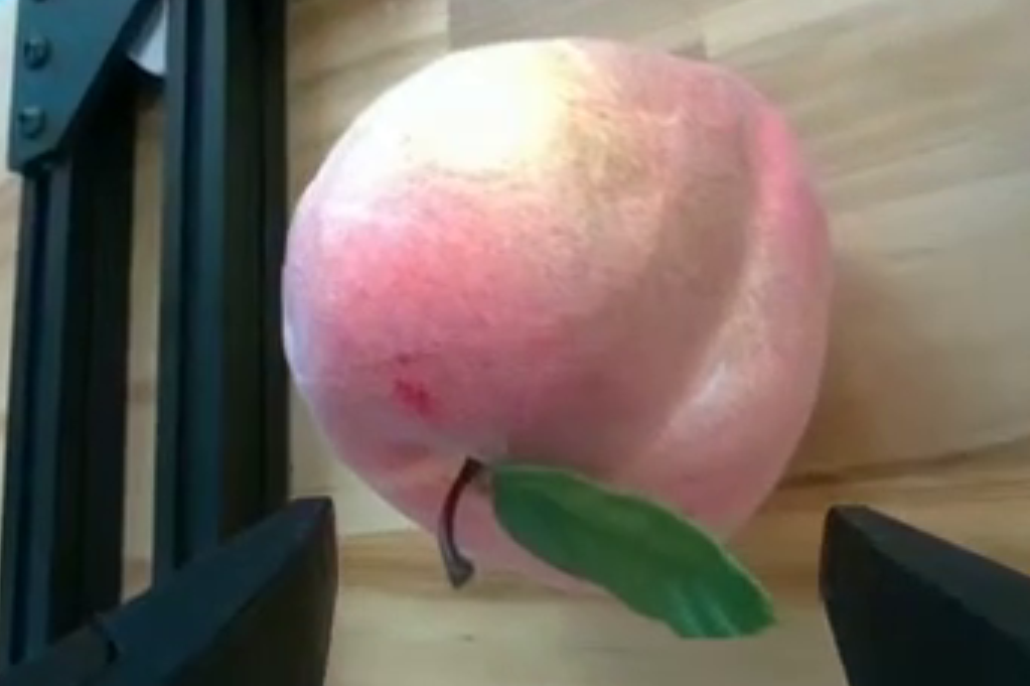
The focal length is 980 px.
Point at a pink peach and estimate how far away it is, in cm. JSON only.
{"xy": [560, 303], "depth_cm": 11.0}
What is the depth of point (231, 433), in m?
0.20
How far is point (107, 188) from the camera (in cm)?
24.8
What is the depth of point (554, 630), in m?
0.17
